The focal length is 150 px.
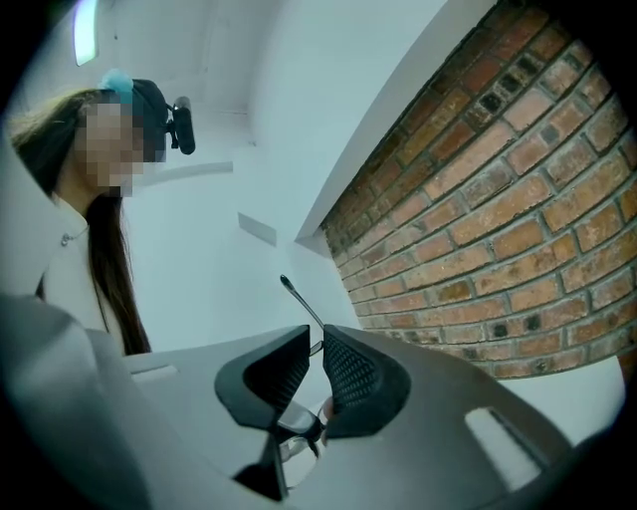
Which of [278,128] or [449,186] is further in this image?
[278,128]

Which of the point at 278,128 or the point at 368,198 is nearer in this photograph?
the point at 368,198

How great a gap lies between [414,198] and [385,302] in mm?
339

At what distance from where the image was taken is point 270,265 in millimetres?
700

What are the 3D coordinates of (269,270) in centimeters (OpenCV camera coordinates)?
(-23.8, 8.6, 69.0)

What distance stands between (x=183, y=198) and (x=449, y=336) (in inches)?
51.37

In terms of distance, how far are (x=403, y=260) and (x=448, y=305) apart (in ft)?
0.550

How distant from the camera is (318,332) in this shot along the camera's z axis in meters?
0.602

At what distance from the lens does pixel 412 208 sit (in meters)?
0.340

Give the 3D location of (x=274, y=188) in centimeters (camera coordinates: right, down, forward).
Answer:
(-22.7, -31.9, 70.6)

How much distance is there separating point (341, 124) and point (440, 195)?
0.900ft

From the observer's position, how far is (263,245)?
72.6cm

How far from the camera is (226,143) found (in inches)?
34.04

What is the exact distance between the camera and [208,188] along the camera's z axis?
0.737 m

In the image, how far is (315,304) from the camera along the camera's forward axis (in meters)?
0.615

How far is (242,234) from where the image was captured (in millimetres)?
712

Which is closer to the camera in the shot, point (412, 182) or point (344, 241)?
point (412, 182)
